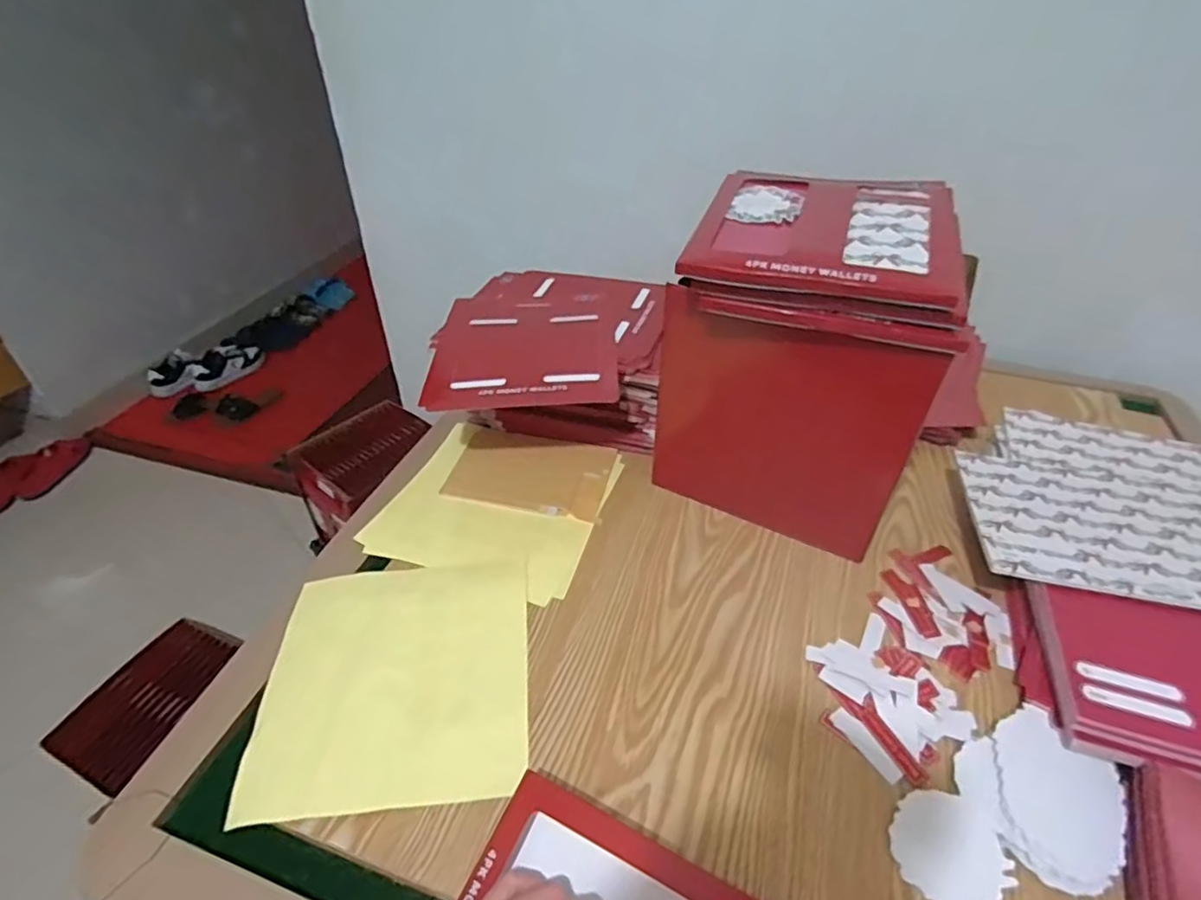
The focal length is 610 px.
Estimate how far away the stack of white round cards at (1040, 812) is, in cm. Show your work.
Opposite edges: (963, 744), (1113, 884)
Actual span ≈ 14.4 cm
Apparent span = √((1113 - 963)² + (884 - 744)²) = 205 px
Distance = focal length · actual span / apparent span = 610 · 14.4 / 205 = 42.8 cm
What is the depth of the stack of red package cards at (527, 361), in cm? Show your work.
Opposite edges: (430, 339), (659, 373)
Actual span ≈ 28.6 cm
Apparent span = √((659 - 430)² + (373 - 339)²) = 232 px
Distance = focal length · actual span / apparent span = 610 · 28.6 / 232 = 75.2 cm
